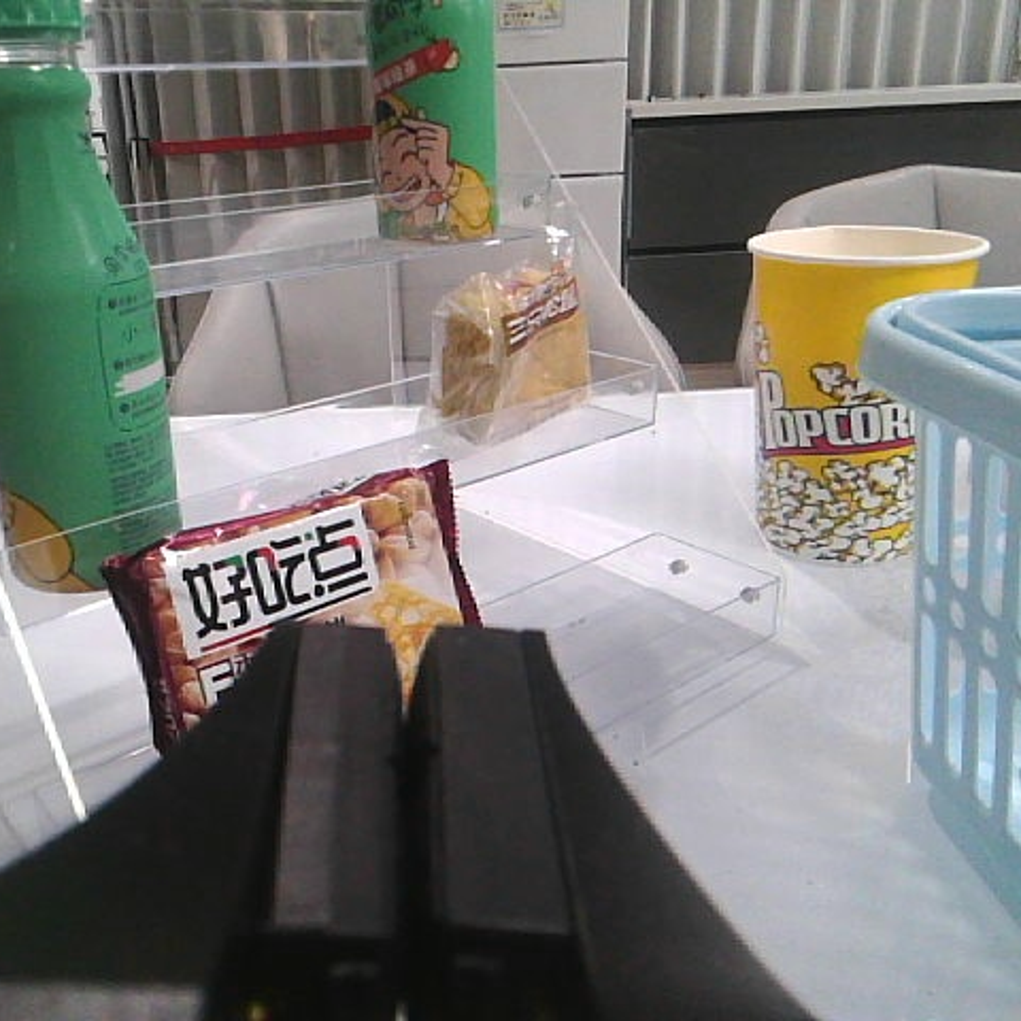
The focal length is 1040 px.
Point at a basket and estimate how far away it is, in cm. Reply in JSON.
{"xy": [988, 362], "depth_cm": 30.3}
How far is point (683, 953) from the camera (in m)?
0.068
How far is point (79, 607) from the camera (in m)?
0.376
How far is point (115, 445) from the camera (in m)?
0.365
